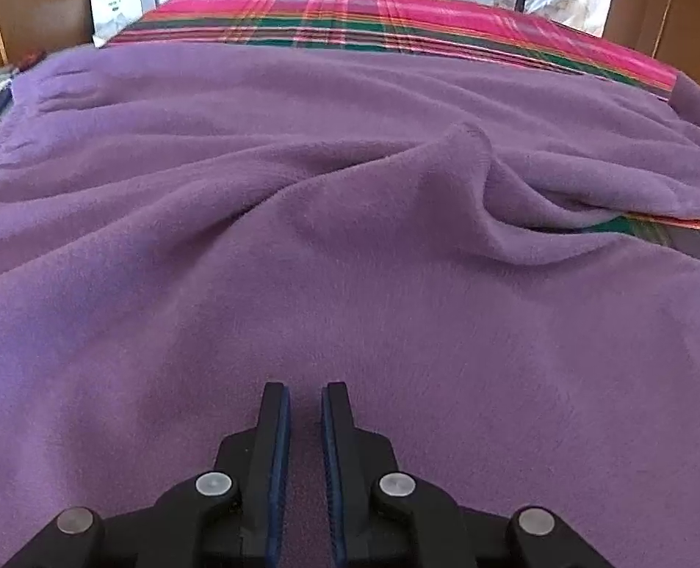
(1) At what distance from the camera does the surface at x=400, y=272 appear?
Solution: Somewhere near 15.8 centimetres.
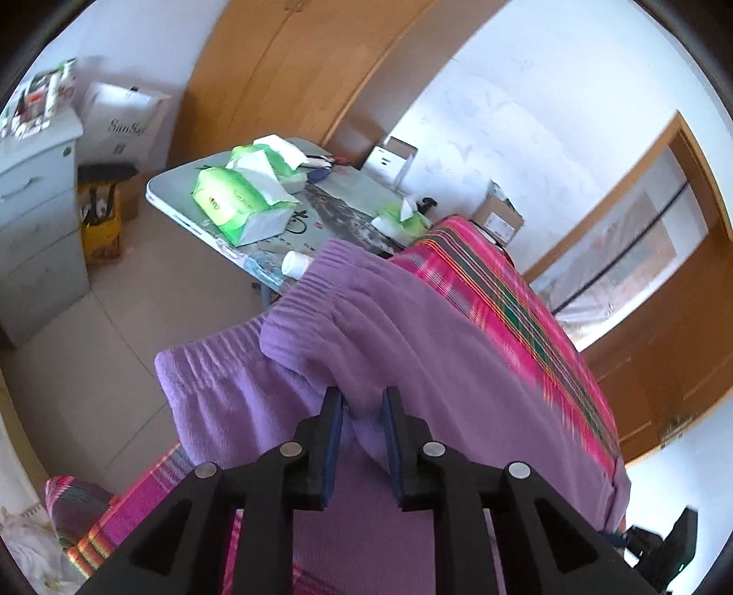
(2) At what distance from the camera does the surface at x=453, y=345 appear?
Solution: Somewhere near 20.1 centimetres.
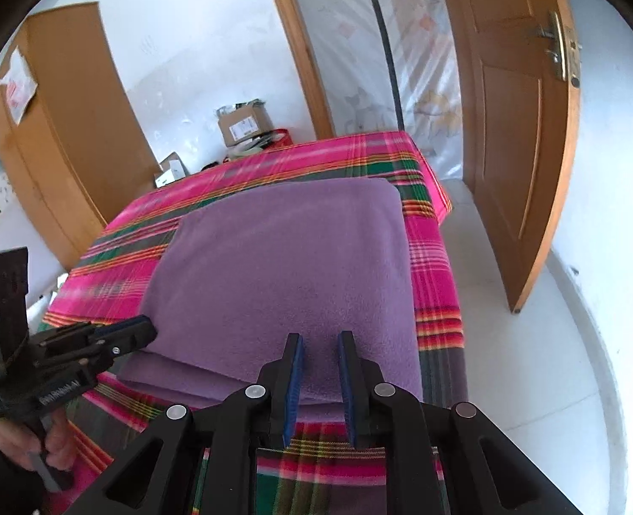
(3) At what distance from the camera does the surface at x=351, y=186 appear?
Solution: Somewhere near 19.7 centimetres.
